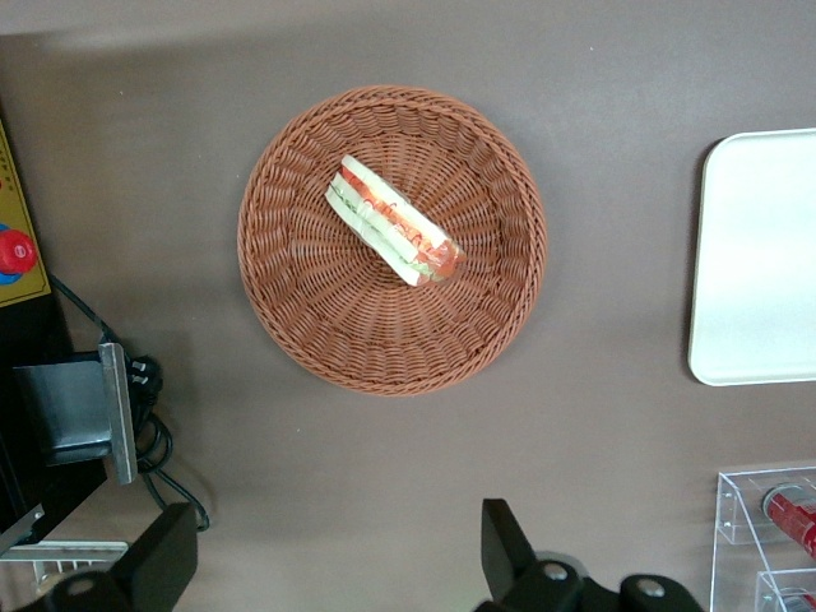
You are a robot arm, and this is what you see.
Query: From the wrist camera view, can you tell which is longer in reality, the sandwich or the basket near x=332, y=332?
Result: basket
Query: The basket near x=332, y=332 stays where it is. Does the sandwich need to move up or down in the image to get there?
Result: down
